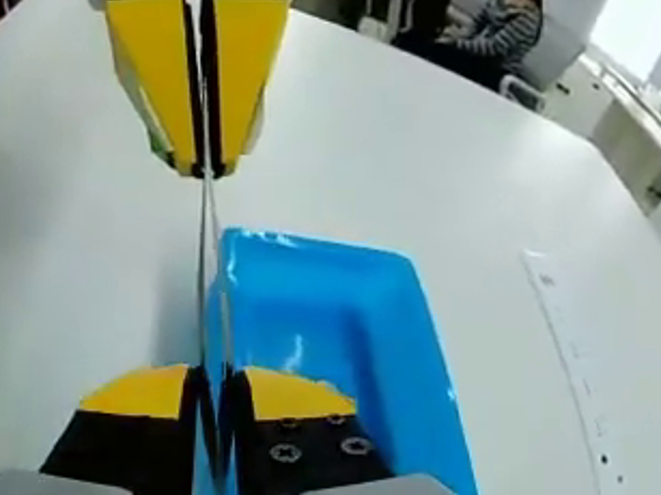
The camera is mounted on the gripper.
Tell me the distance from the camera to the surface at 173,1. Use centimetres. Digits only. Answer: 9.9
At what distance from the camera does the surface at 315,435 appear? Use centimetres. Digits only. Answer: 8.4
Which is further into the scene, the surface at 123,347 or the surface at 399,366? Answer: surface at 399,366
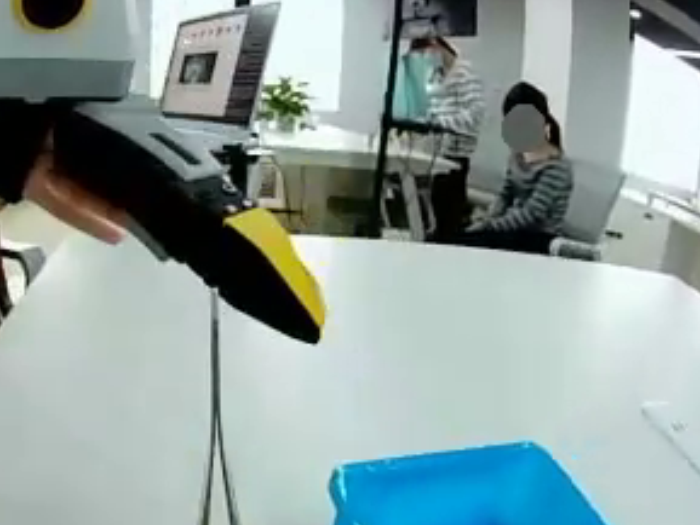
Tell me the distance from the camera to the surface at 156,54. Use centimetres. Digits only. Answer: 387.3
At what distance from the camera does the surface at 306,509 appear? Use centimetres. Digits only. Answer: 24.5
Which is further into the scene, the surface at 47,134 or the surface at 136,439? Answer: surface at 136,439
